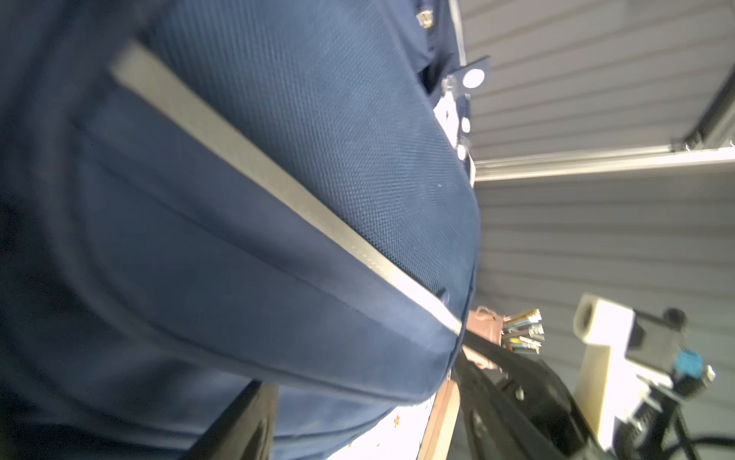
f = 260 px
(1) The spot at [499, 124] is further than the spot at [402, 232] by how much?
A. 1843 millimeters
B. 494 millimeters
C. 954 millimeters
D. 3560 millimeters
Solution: B. 494 millimeters
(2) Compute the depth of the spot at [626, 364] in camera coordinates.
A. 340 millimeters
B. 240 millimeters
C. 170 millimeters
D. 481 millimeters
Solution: C. 170 millimeters
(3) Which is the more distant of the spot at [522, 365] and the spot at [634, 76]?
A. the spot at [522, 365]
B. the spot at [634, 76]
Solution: B. the spot at [634, 76]
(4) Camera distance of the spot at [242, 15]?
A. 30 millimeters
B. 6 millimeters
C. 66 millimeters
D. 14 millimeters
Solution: C. 66 millimeters
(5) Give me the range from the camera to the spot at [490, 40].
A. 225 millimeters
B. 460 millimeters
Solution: B. 460 millimeters
